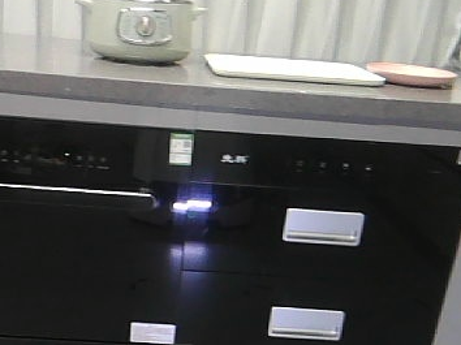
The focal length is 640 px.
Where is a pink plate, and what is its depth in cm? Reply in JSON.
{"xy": [396, 73], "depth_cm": 142.3}
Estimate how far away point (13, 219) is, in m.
1.332
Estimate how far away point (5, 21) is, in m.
1.798
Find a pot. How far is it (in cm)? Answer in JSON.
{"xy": [147, 29], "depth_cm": 136.8}
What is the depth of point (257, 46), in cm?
183.0
